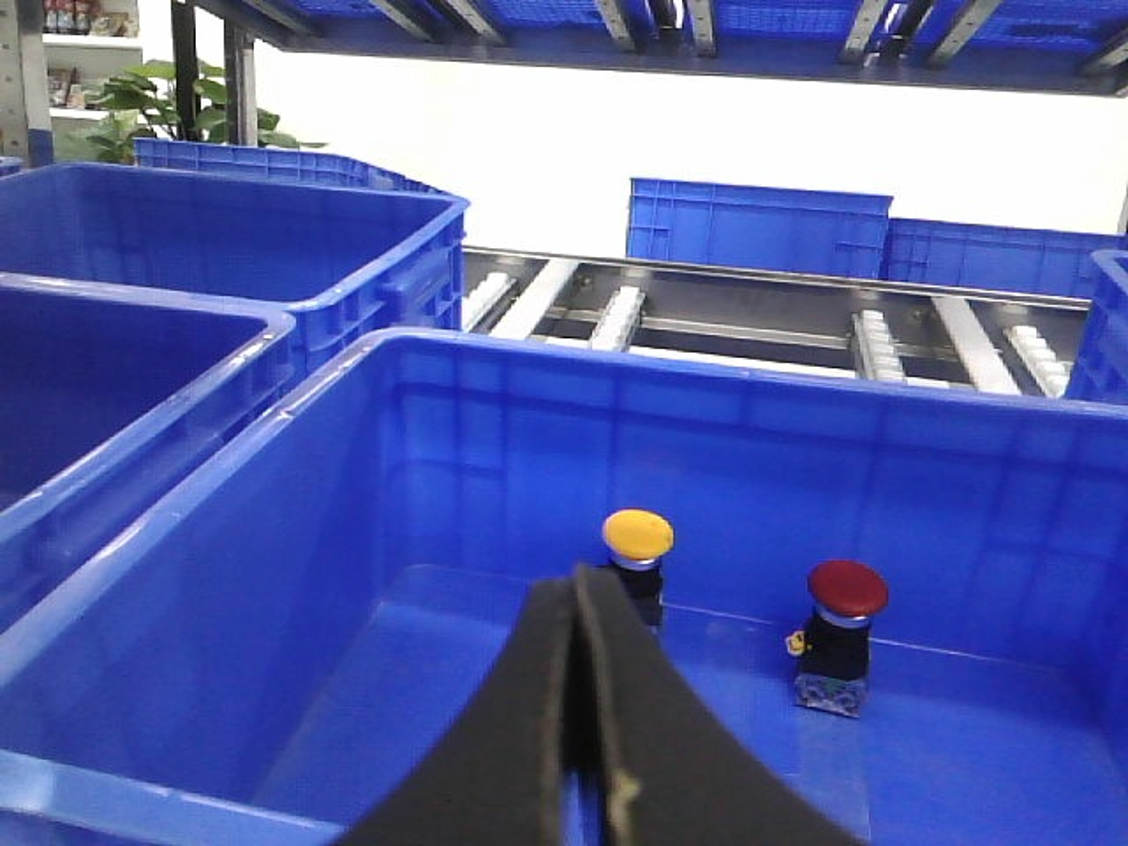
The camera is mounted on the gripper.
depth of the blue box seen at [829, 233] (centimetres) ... 120.4
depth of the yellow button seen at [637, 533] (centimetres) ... 44.3
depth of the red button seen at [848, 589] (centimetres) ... 41.0
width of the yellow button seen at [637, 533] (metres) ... 0.035
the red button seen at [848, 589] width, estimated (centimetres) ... 3.6
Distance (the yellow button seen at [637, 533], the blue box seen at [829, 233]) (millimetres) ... 882
